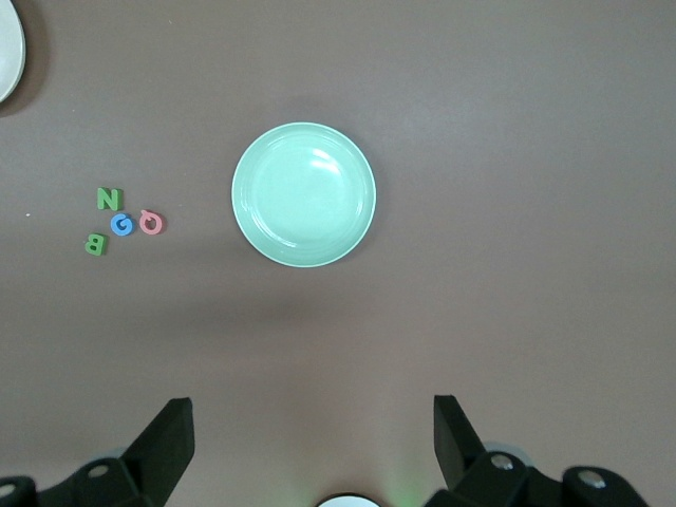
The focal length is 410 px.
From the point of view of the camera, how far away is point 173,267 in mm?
609

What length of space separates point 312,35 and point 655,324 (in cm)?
65.5

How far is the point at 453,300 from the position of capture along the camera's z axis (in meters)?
0.611

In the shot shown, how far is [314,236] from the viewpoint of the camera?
593 millimetres

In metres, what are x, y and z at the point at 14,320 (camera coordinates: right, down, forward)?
(-0.509, 0.102, 0.631)

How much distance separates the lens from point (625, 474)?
0.662m

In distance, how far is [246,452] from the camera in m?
0.666

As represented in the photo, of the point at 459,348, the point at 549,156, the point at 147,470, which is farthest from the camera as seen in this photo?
the point at 459,348

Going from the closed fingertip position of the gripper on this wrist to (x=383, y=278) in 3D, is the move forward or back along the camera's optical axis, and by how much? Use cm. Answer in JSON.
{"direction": "forward", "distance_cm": 44.3}

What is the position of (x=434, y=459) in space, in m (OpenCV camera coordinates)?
(0.154, 0.334, 0.663)

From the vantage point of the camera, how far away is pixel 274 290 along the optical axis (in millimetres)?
613

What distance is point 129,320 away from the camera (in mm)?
627

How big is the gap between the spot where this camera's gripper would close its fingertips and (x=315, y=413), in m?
0.524

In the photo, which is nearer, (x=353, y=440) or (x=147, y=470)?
(x=147, y=470)

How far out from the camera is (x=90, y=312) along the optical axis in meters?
0.625

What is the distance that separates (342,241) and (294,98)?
0.208m

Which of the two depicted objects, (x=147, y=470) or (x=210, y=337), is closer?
(x=147, y=470)

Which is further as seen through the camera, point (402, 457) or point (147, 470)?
point (402, 457)

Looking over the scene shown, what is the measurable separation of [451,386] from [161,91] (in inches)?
23.95

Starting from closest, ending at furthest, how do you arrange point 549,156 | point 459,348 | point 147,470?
point 147,470
point 549,156
point 459,348

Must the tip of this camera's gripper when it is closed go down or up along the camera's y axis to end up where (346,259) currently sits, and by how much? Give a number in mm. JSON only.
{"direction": "up", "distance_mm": 54}

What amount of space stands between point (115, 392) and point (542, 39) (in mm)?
817

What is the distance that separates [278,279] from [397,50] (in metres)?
0.360

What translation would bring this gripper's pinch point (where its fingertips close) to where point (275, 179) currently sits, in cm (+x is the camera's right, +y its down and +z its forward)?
(-8.2, -16.8, 41.5)

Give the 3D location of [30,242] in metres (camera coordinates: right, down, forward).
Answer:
(-0.465, -0.019, 0.606)

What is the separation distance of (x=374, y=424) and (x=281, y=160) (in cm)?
43.4

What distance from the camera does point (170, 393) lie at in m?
0.649
